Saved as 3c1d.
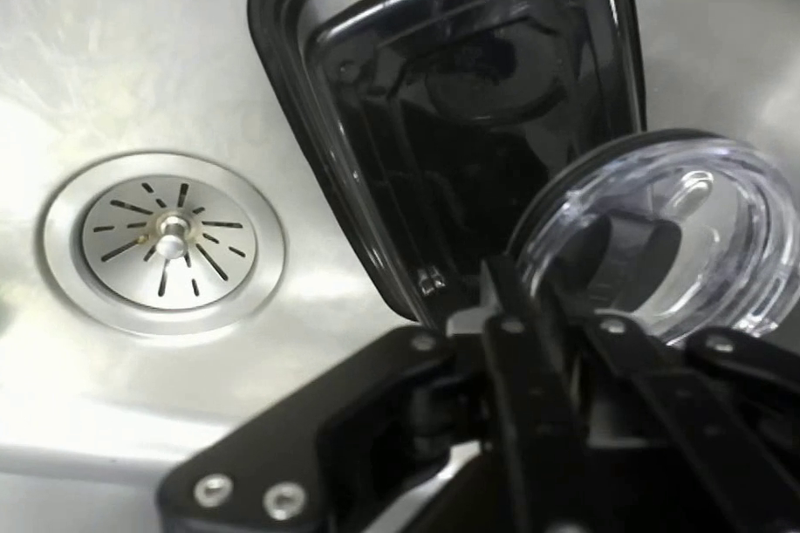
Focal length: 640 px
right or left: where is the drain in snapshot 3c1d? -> left
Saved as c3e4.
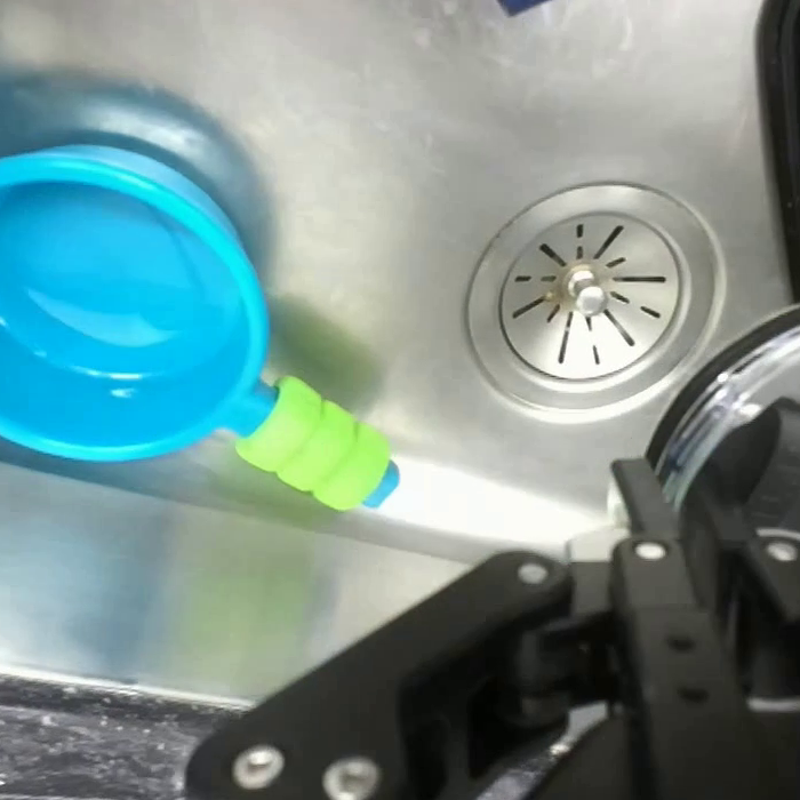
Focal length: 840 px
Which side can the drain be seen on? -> right
